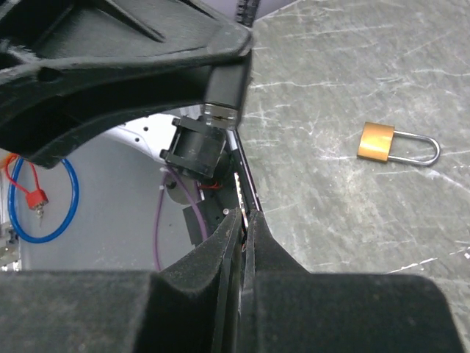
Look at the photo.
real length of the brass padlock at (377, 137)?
Roughly 4.5 inches.
